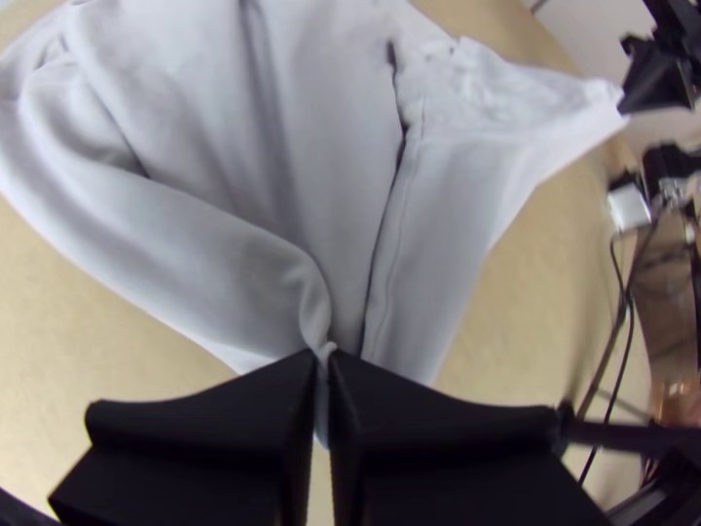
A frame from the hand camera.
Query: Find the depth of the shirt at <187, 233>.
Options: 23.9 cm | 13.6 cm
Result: 13.6 cm
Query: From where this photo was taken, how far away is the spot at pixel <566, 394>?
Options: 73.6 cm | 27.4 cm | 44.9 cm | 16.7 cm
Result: 27.4 cm
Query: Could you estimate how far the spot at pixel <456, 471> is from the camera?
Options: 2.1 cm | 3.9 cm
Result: 3.9 cm
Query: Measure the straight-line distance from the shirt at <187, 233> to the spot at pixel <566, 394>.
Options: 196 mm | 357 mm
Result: 357 mm
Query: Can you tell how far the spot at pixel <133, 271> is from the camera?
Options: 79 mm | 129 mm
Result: 129 mm
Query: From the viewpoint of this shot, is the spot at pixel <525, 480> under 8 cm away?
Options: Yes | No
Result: Yes
